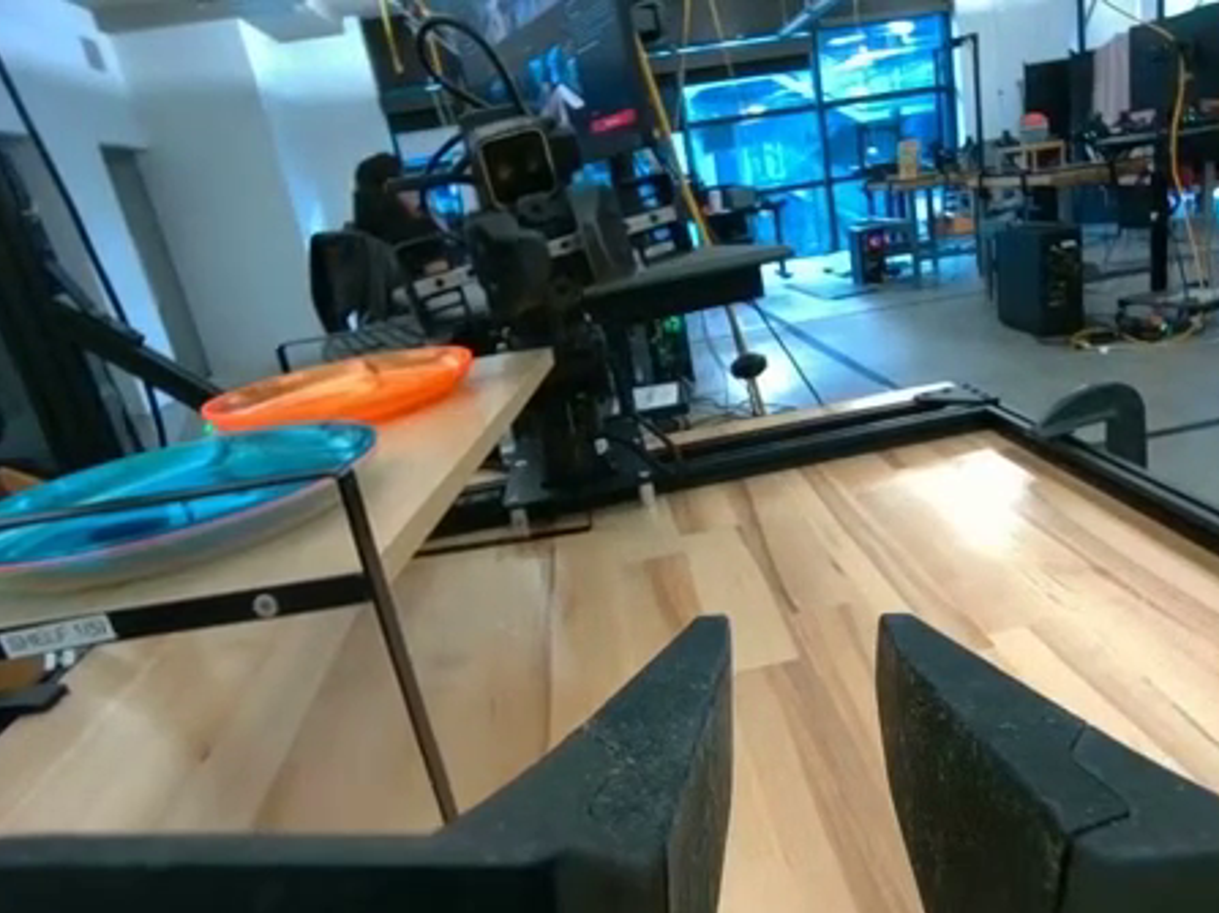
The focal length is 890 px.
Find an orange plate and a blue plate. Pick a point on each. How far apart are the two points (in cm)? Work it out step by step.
Orange plate: at (364, 391), depth ≈ 51.5 cm
Blue plate: at (132, 543), depth ≈ 28.4 cm
Difference across the image ≈ 7.9 cm
Depth difference = 51.5 − 28.4 = 23.1 cm
Total distance = √(difference across the image² + depth difference²) = √(7.9² + 23.1²) = 24.4 cm
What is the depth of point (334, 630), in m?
0.591
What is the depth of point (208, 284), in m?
4.018
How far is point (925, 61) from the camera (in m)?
4.862
